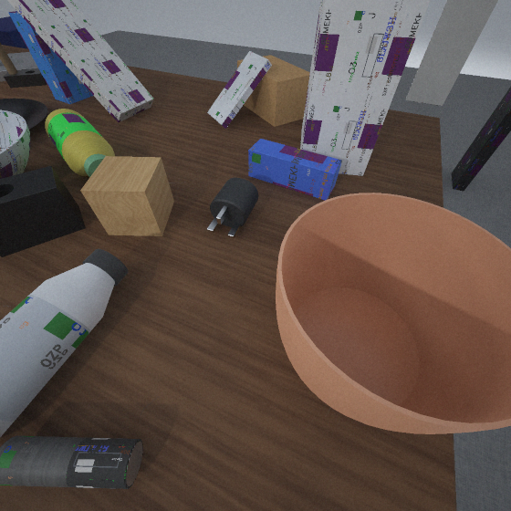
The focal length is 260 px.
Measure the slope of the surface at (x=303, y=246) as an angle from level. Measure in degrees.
~85°

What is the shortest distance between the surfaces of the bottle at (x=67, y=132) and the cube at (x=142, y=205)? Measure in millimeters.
~26 millimeters

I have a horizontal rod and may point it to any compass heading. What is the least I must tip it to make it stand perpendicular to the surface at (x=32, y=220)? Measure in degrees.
~0°

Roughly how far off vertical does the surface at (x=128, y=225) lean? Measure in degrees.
~0°

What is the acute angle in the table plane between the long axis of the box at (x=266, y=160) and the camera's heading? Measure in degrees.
~63°

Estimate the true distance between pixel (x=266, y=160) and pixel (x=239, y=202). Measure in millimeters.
~83 millimeters

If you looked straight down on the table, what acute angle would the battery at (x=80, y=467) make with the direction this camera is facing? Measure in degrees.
~89°

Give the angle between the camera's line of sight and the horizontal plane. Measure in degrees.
~51°

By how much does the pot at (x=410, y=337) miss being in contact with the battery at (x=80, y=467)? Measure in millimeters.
~95 millimeters

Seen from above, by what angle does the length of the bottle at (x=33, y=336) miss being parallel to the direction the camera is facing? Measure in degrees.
~22°

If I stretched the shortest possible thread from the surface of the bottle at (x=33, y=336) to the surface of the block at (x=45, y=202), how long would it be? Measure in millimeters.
~71 millimeters

